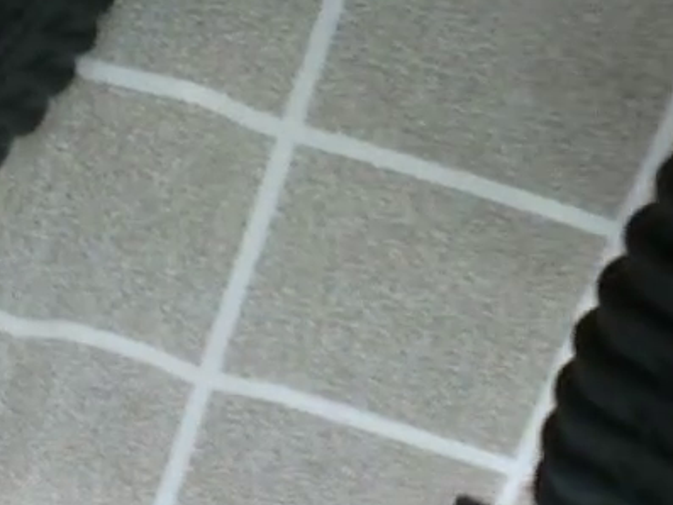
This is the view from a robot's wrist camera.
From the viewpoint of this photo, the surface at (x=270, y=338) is 223 mm away.
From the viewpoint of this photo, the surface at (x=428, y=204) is 215 mm away.
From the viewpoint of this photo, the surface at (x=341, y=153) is 212 mm away.
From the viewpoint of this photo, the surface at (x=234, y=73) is 208 mm away.
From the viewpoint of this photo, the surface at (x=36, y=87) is 199 mm away.
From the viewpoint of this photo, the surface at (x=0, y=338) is 222 mm away.
